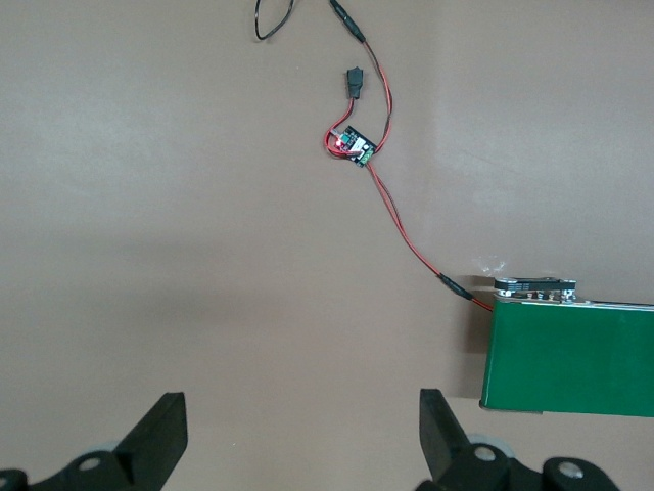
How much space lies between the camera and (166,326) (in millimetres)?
580

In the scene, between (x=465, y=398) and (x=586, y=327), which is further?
(x=465, y=398)

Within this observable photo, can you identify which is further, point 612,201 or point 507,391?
point 612,201

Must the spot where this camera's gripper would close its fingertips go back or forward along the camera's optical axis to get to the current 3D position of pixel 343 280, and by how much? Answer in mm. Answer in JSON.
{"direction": "forward", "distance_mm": 410}

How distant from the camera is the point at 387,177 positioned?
0.554 m

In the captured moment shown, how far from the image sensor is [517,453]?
0.616 metres

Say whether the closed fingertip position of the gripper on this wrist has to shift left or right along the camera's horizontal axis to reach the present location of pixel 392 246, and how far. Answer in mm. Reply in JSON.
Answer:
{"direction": "right", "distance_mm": 100}

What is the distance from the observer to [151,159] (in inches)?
21.51

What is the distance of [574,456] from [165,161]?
76.3cm

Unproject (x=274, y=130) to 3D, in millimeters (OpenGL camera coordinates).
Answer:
(-77, 164, -543)

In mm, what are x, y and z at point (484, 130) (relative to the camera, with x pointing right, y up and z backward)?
(215, 166, -547)

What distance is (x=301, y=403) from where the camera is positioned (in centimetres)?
60.0

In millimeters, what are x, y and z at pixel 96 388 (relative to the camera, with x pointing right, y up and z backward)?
(-352, -208, -591)

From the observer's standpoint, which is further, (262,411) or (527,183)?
(262,411)

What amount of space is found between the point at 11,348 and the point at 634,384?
2.883ft

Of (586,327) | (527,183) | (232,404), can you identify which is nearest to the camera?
(586,327)

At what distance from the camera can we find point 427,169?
554mm

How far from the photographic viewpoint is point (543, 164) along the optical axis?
1.817 ft

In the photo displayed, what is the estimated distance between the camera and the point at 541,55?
1.749 ft

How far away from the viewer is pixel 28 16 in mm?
518

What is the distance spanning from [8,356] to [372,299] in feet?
1.788

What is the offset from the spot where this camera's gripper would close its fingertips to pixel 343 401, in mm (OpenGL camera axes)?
(31, -168, -436)

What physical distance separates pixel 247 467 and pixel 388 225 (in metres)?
0.433

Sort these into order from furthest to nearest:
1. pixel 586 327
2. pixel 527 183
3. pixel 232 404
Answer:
pixel 232 404 → pixel 527 183 → pixel 586 327

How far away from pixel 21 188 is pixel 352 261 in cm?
47.4

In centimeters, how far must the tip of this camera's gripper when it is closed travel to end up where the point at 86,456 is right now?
8.1

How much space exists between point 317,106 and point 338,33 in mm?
100
